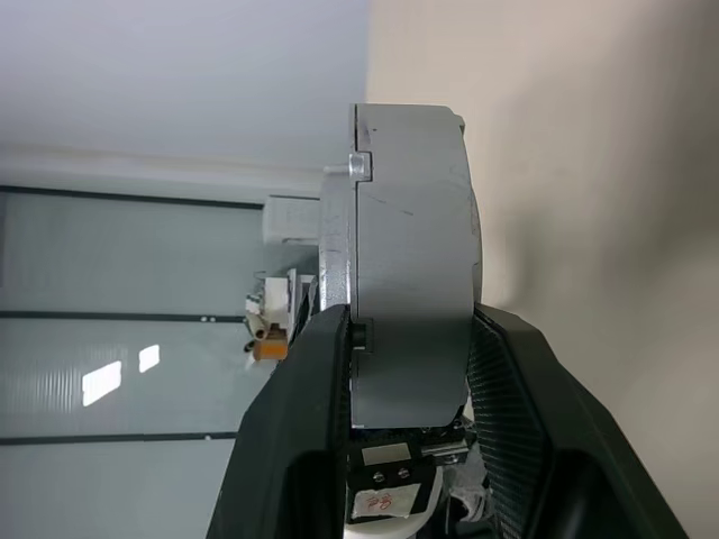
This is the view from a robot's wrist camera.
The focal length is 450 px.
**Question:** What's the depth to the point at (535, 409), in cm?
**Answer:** 6.4 cm.

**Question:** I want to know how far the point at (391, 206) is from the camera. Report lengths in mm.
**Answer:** 91 mm.

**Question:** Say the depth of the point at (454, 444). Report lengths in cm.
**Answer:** 17.8 cm.

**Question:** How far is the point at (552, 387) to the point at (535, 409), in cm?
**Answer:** 0.5 cm.

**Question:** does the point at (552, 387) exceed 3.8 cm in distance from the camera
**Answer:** Yes.

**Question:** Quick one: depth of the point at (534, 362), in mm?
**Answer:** 70 mm.

